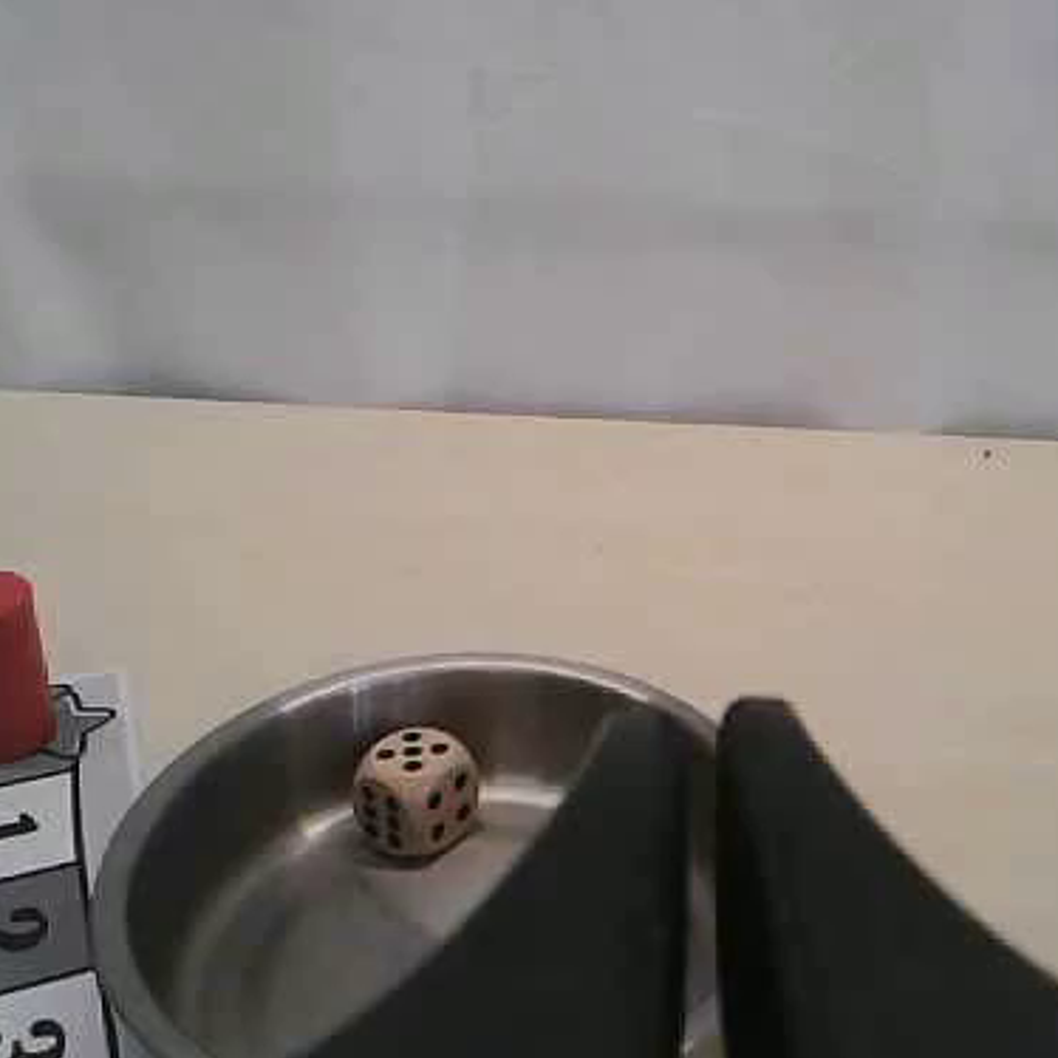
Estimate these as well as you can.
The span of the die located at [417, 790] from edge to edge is 4.1 centimeters.
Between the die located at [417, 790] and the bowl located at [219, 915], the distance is 6.4 centimeters.
